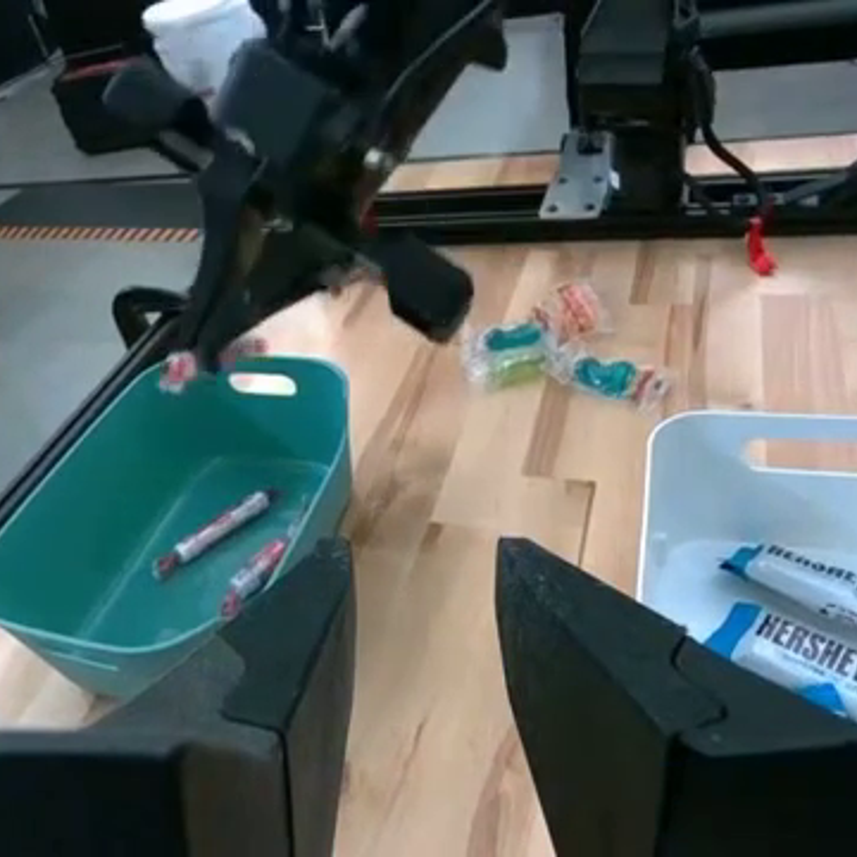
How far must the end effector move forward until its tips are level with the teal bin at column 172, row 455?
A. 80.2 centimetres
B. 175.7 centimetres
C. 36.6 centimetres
C

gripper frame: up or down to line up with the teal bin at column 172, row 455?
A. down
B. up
A

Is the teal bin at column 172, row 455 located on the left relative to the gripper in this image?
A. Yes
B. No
A

